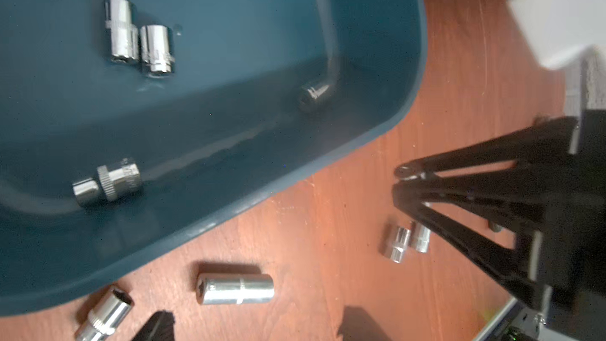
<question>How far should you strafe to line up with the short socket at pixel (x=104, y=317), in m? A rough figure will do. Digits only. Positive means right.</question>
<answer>-0.08</answer>
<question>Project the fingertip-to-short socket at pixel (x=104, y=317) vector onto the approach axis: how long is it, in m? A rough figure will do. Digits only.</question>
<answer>0.03</answer>
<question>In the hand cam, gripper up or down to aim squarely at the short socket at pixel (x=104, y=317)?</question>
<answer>down</answer>
